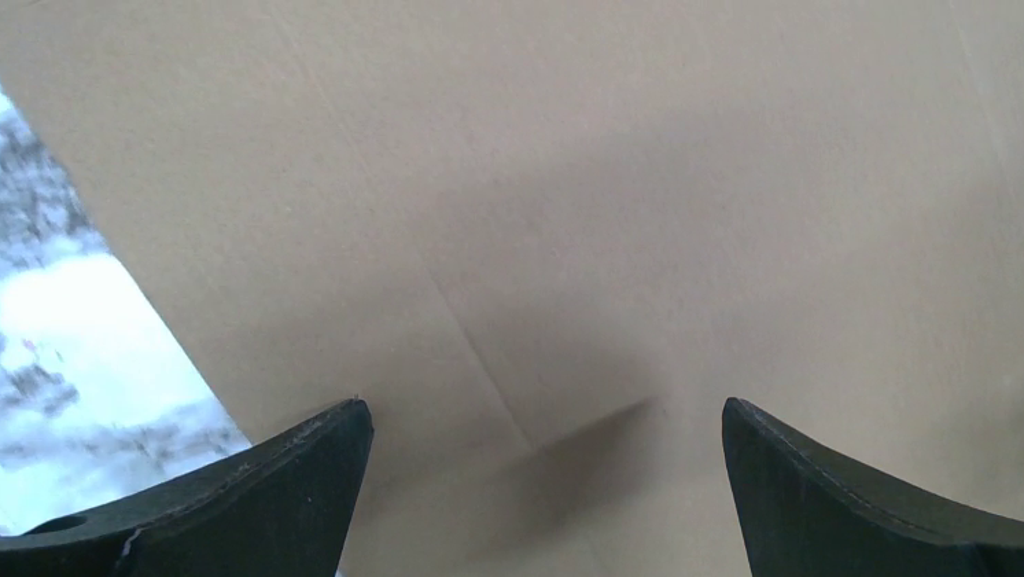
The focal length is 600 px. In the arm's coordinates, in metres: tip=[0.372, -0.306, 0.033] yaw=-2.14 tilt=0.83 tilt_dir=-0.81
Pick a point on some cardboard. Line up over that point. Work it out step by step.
Cardboard: pixel (548, 220)
Spot straight below the gripper: (531, 401)
Gap right in the picture ≈ 0.005 m
Gap up in the picture ≈ 0.048 m
Picture right, in the arm's axes = (cos(yaw), sin(yaw)) = (cos(-2.14), sin(-2.14)) = (-0.539, -0.842)
Picture up, in the arm's axes = (-sin(yaw), cos(yaw)) = (0.842, -0.539)
Move = gap right × picture right + gap up × picture up = 0.005 × (-0.539, -0.842) + 0.048 × (0.842, -0.539) = (0.038, -0.030) m
Target = tip + move = (0.372, -0.306) + (0.038, -0.030) = (0.410, -0.336) m
Distance to move = √(0.038² + (-0.030)²) = 0.048 m
Lined up already (within 0.02 m)? 0.048 ≥ 0.02, so no
